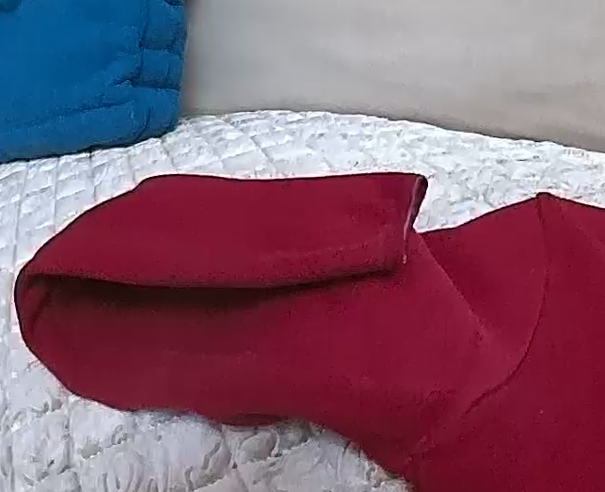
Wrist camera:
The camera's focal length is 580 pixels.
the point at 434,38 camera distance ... 46.0cm
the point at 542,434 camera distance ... 18.0cm
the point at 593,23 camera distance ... 39.1cm
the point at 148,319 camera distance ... 24.6cm
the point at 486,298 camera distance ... 24.5cm
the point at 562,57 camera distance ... 41.3cm
